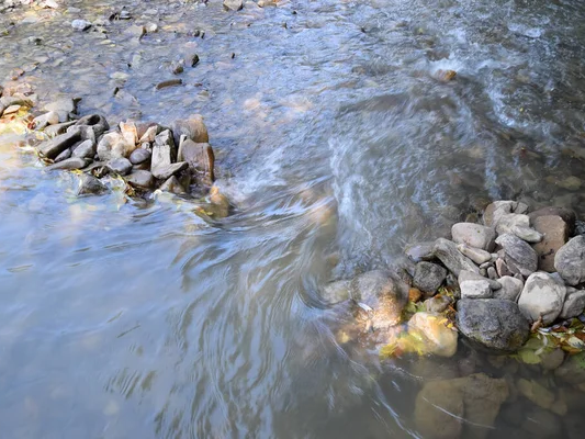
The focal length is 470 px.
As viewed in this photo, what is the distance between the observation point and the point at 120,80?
22.1 ft

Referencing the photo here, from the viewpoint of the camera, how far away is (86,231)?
14.1ft

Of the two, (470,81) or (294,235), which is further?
(470,81)

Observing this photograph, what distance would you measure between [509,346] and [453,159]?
7.99 ft

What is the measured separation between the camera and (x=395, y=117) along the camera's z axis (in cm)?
580

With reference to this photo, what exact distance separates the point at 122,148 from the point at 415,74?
411cm

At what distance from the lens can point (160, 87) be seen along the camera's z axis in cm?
655

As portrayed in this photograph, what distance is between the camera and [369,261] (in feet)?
13.1

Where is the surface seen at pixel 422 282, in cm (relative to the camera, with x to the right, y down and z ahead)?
(103, 50, 367)

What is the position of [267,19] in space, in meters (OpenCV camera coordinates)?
(-0.46, -3.67, 8.55)

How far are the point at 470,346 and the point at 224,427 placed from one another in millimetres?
1765

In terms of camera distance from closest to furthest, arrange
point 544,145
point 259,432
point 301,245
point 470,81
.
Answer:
point 259,432, point 301,245, point 544,145, point 470,81

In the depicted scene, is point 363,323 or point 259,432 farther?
point 363,323

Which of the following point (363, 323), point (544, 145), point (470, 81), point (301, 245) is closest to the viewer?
point (363, 323)

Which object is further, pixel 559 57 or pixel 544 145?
pixel 559 57

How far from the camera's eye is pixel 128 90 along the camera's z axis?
21.3 feet

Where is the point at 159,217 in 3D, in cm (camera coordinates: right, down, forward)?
(-127, -2, 450)

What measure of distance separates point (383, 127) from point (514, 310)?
9.79ft

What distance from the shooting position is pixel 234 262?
13.2 ft

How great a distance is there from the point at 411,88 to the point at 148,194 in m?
3.75

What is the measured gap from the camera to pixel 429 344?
328 centimetres

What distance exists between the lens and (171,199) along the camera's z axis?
4.71 m

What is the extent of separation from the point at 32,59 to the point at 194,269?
5366 mm
